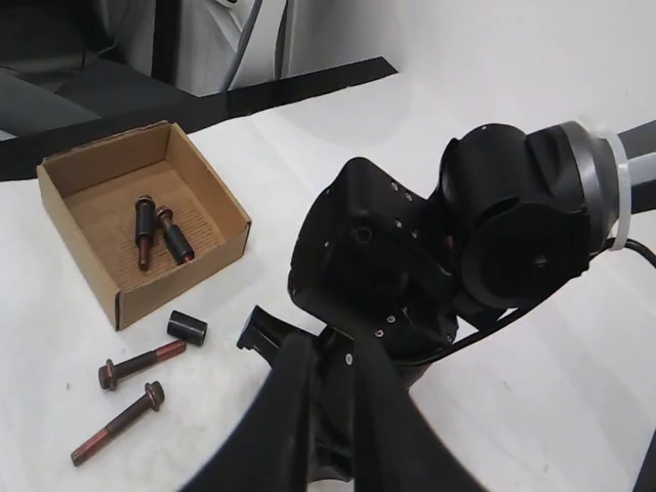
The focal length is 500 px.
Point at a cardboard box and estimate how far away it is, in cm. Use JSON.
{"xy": [220, 196], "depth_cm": 49.3}
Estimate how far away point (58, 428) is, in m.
0.343
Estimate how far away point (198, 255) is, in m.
0.475
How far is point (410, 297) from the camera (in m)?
0.274
